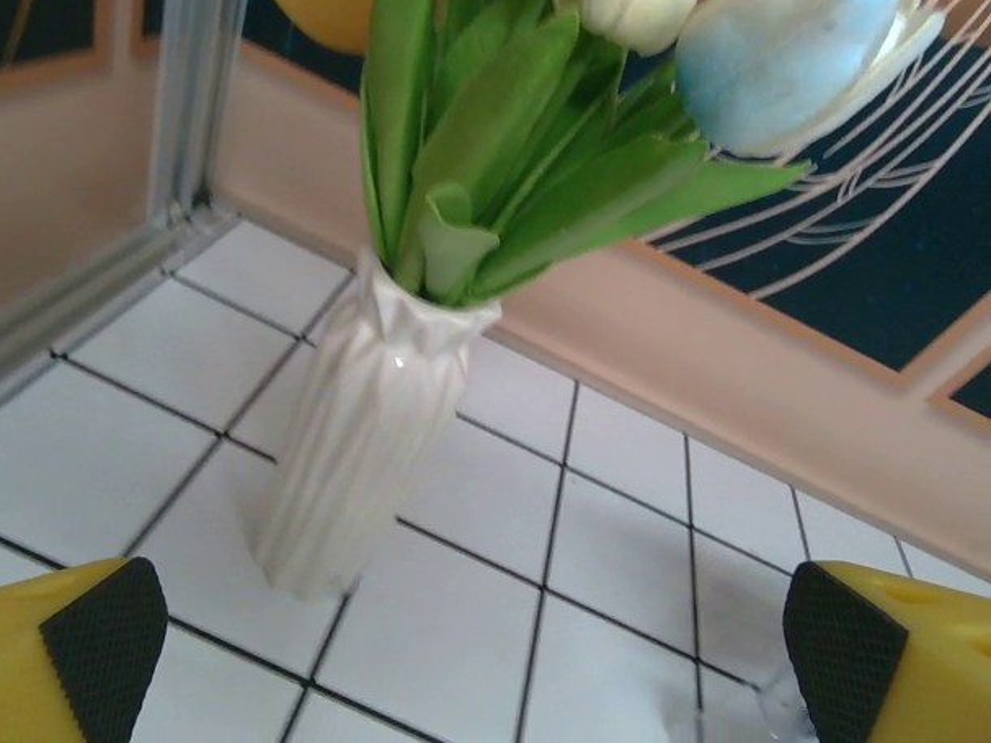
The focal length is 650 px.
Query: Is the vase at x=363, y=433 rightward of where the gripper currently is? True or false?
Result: false
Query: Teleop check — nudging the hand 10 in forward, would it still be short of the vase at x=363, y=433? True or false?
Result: false
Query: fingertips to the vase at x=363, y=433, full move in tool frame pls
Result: left by 1.5 in, down by 2.2 in, forward by 4.9 in
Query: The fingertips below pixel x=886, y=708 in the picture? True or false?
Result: false
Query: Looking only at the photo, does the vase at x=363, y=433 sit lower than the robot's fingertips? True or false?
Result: false
